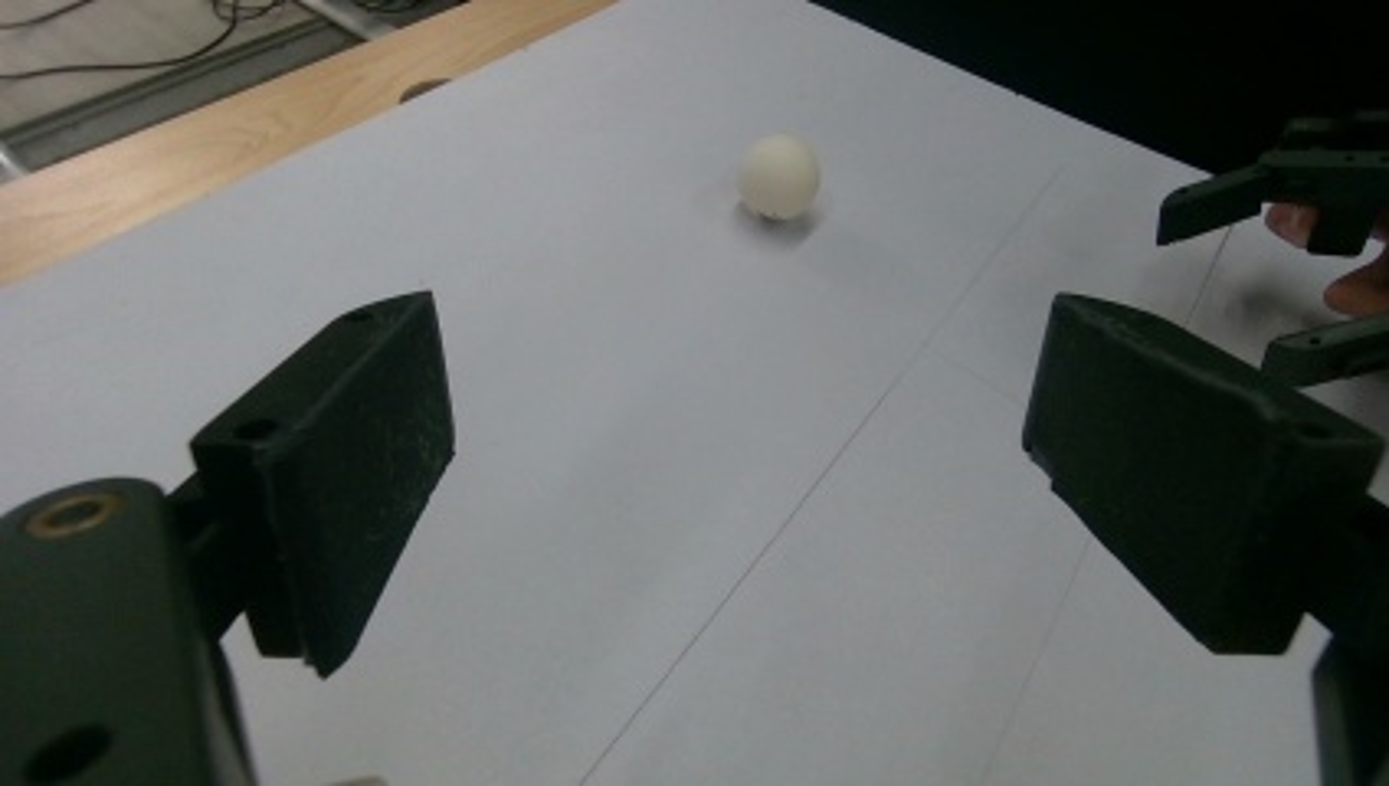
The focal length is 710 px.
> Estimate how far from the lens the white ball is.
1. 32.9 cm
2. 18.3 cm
1.
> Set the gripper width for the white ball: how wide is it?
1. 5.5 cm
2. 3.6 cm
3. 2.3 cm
2.
